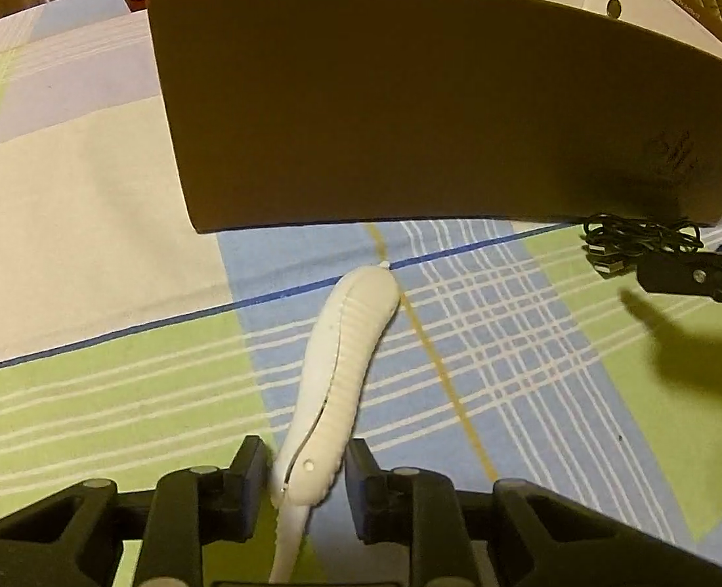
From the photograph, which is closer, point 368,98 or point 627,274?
point 368,98

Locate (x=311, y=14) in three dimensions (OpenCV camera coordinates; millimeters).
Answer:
(-13, -90, 139)

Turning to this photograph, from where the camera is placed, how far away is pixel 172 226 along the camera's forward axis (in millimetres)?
218

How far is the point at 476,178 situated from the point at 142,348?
0.16m

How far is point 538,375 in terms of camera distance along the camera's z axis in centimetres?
19.6

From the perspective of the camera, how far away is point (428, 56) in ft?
0.52

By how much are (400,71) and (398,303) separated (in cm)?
9.5

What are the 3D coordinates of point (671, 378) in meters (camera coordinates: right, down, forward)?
(0.154, 0.038, 0.203)

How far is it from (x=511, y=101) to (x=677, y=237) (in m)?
0.15

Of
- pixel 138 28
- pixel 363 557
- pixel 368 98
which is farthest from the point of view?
pixel 138 28

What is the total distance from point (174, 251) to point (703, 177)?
293mm

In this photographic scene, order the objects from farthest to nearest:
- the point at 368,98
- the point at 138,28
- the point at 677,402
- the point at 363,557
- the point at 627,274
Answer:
the point at 138,28 → the point at 627,274 → the point at 677,402 → the point at 368,98 → the point at 363,557

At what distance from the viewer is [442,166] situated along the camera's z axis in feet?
0.68

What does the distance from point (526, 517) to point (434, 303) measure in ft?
0.45

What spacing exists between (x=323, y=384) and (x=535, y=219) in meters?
0.15

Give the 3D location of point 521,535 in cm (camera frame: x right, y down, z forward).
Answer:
(2.8, 4.0, 7.3)

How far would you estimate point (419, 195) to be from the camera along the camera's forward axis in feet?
0.72

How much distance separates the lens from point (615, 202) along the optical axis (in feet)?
0.80

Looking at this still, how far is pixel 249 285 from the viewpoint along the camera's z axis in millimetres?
205

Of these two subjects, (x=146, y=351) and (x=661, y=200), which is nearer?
(x=146, y=351)

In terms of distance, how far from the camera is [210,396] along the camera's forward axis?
174 millimetres

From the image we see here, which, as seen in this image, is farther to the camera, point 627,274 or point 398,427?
point 627,274

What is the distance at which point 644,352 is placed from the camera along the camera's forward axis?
21.0 cm
